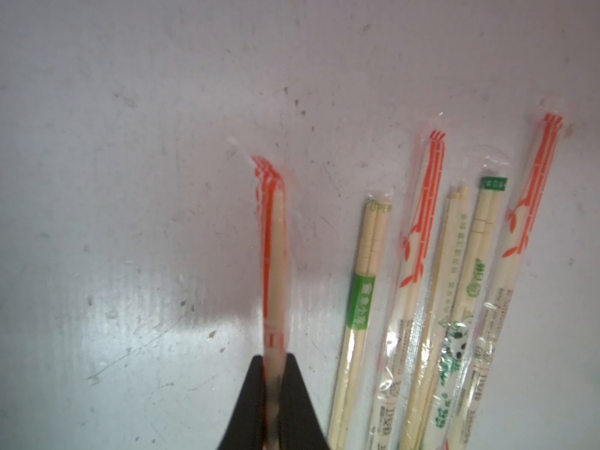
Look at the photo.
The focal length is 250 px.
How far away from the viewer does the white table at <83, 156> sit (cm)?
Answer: 8.5 cm, roughly.
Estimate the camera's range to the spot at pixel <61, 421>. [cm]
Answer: Looks like 10.0 cm.
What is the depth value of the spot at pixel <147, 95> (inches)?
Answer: Roughly 3.5 in from the viewpoint.
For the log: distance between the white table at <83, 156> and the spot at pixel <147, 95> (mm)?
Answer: I'd say 32 mm.
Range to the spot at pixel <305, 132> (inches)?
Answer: 4.3 in from the camera.
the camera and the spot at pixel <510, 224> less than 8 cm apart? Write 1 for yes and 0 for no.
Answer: 0
